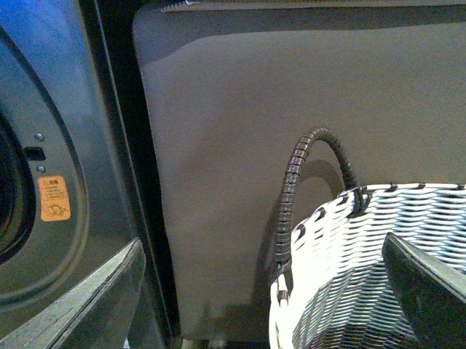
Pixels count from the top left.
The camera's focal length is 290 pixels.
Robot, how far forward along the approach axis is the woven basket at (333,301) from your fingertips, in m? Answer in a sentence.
The approach-axis offset between the TCP and the woven basket at (333,301) is 0.161 m.
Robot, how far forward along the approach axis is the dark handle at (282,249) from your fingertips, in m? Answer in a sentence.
The approach-axis offset between the TCP and the dark handle at (282,249) is 0.070 m.
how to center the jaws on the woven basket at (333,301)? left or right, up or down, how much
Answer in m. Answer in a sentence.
For the TCP to aim directly at the woven basket at (333,301), the required in-plane correction is 0.118 m right and 0.247 m down.
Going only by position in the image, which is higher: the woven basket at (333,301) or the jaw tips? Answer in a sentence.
The jaw tips are higher in the image.
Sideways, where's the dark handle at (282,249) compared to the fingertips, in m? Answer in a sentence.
The left/right gap between the gripper fingers and the dark handle at (282,249) measures 0.025 m right.
